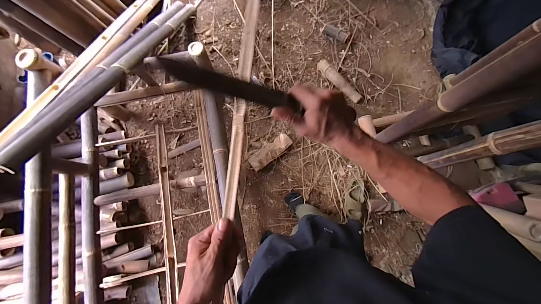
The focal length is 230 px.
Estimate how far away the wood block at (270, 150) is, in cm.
142.9
